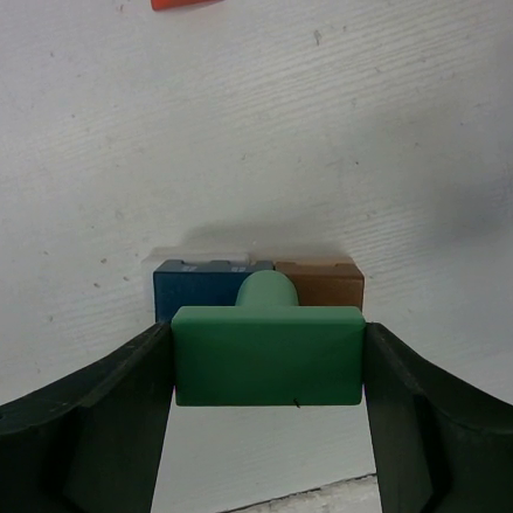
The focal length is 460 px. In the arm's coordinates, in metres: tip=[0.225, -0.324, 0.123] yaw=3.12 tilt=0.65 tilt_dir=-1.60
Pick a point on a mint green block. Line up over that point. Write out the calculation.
Mint green block: pixel (268, 360)
Going straight down, the gripper lands at: (265, 354)
Gap right in the picture ≈ 0.001 m
Gap up in the picture ≈ 0.002 m
Picture right, in the arm's axes = (cos(yaw), sin(yaw)) = (cos(3.12), sin(3.12)) = (-1.000, 0.022)
Picture up, in the arm's axes = (-sin(yaw), cos(yaw)) = (-0.022, -1.000)
Move = gap right × picture right + gap up × picture up = 0.001 × (-1.000, 0.022) + 0.002 × (-0.022, -1.000) = (-0.001, -0.002) m
Target = tip + move = (0.225, -0.324) + (-0.001, -0.002) = (0.224, -0.326) m
Length of the move = √((-0.001)² + (-0.002)²) = 0.002 m
Lined up before the move (within 0.02 m)? 0.002 < 0.02, so yes
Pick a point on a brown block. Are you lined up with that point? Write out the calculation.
Brown block: pixel (326, 283)
Going straight down, the gripper lands at: (265, 354)
Gap right in the picture ≈ 0.028 m
Gap up in the picture ≈ 0.007 m
Picture right, in the arm's axes = (cos(yaw), sin(yaw)) = (cos(3.12), sin(3.12)) = (-1.000, 0.022)
Picture up, in the arm's axes = (-sin(yaw), cos(yaw)) = (-0.022, -1.000)
Move = gap right × picture right + gap up × picture up = 0.028 × (-1.000, 0.022) + 0.007 × (-0.022, -1.000) = (-0.028, -0.006) m
Target = tip + move = (0.225, -0.324) + (-0.028, -0.006) = (0.197, -0.330) m
Length of the move = √((-0.028)² + (-0.006)²) = 0.029 m
Lined up (within 0.02 m)? 0.029 ≥ 0.02, so no
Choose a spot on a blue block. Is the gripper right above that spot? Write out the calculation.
Blue block: pixel (193, 284)
Going straight down, the gripper lands at: (265, 354)
Gap right in the picture ≈ -0.039 m
Gap up in the picture ≈ 0.007 m
Picture right, in the arm's axes = (cos(yaw), sin(yaw)) = (cos(3.12), sin(3.12)) = (-1.000, 0.022)
Picture up, in the arm's axes = (-sin(yaw), cos(yaw)) = (-0.022, -1.000)
Move = gap right × picture right + gap up × picture up = -0.039 × (-1.000, 0.022) + 0.007 × (-0.022, -1.000) = (0.039, -0.008) m
Target = tip + move = (0.225, -0.324) + (0.039, -0.008) = (0.264, -0.332) m
Length of the move = √(0.039² + (-0.008)²) = 0.040 m
Lined up (within 0.02 m)? 0.040 ≥ 0.02, so no
